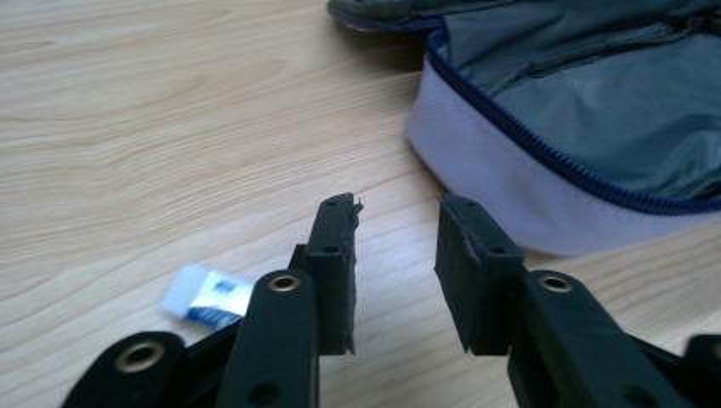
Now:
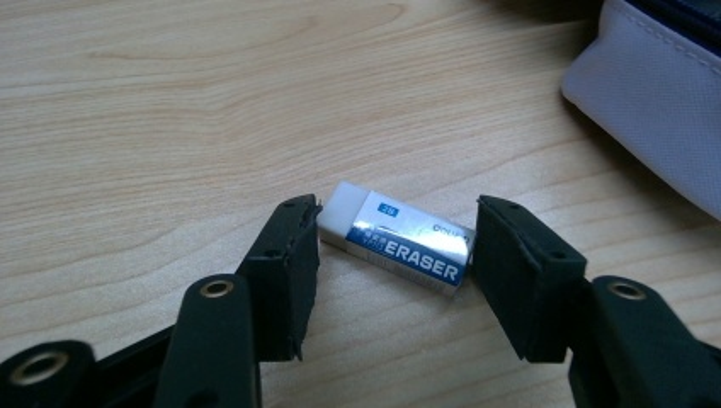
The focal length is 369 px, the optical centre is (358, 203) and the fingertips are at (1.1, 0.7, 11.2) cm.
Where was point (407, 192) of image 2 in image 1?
[265, 228]
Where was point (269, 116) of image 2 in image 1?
[153, 168]
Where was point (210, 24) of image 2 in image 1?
[105, 86]
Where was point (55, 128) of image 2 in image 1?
out of view
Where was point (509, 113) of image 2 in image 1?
[362, 152]
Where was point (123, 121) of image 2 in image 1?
[13, 180]
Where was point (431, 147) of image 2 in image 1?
[292, 186]
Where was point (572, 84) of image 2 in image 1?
[408, 126]
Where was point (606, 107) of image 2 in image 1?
[426, 146]
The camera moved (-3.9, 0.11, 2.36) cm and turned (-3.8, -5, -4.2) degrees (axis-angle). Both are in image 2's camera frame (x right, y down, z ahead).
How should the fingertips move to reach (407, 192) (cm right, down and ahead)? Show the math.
Same point in image 1: (265, 228)
Lens distortion: small
Without the rotation = (265, 228) rotated by (3.8, 5, 4.2) degrees = (298, 198)
Shift in x = 298 - 407 = -109 px
Pixels from centre = 298 - 358 = -60 px
Depth = (focal length * move right - pixels from centre * move ahead) / shift = (369 * (-3.9) - (-60) * 2.36) / (-109) = (-1439.1 - (-141.6)) / (-109) = -1297.5 / (-109) = 11.9 cm
Right of the camera = (x - centre x) * depth / focal length = (407 - 358) * 11.9 / 369 = 1.6 cm
Down from the camera = (y - centre y) * depth / focal length = (192 - 203) * 11.9 / 369 = -0.4 cm
From the fingertips = (right, down, depth) - fingertips = (1.6, -0.4, 11.9) - (1.1, 0.7, 11.2) = (0.5, -1.1, 0.7) cm
Between the fingers? maybe
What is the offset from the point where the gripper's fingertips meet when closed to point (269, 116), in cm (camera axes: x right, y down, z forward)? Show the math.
Same point in image 1: (153, 168)
Lens distortion: small
Without the rotation = (153, 168) rotated by (3.8, 5, 4.2) degrees = (195, 132)
Shift in x = 195 - 269 = -74 px
Pixels from centre = 195 - 358 = -163 px
Depth = (focal length * move right - pixels from centre * move ahead) / shift = (369 * (-3.9) - (-163) * 2.36) / (-74) = (-1439.1 - (-384.68)) / (-74) = -1054.42 / (-74) = 14.2 cm
Right of the camera = (x - centre x) * depth / focal length = (269 - 358) * 14.2 / 369 = -3.4 cm
Down from the camera = (y - centre y) * depth / focal length = (116 - 203) * 14.2 / 369 = -3.3 cm
From the fingertips = (right, down, depth) - fingertips = (-3.4, -3.3, 14.2) - (1.1, 0.7, 11.2) = (-4.5, -4.0, 3.0) cm
Between the fingers? no
